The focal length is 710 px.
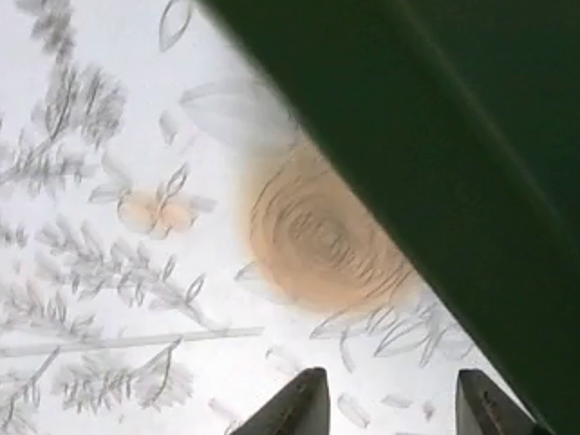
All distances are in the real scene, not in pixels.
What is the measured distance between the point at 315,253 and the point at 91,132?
0.189ft

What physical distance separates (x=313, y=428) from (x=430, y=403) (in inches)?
2.66

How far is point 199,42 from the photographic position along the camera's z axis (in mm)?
153

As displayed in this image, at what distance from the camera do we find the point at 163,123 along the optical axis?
166 millimetres

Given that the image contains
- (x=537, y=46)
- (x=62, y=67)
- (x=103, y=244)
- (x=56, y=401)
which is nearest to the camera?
(x=537, y=46)

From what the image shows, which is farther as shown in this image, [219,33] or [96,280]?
[96,280]

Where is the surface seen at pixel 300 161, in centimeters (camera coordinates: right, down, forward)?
(0.3, -1.2, 16.1)

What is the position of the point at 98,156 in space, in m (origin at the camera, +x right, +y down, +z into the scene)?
(-0.044, -0.014, 0.175)

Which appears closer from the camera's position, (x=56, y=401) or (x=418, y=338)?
(x=418, y=338)

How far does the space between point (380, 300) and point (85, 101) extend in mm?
81

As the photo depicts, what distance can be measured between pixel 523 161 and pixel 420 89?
1.11 inches

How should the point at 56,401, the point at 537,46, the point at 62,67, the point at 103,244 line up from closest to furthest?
the point at 537,46 → the point at 62,67 → the point at 103,244 → the point at 56,401

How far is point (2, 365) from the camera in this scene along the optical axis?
0.224 metres

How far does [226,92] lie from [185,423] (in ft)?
0.355

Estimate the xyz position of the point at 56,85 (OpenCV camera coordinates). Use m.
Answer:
(-0.050, -0.028, 0.168)

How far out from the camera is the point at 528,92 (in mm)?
139

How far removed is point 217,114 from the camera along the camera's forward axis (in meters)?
0.160

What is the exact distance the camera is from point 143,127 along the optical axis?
16.7cm

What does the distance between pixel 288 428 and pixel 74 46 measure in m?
0.098

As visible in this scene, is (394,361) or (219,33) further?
(394,361)

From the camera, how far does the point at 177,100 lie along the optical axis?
161mm

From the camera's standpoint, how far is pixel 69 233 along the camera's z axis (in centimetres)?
18.9

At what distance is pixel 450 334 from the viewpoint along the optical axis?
17.4cm
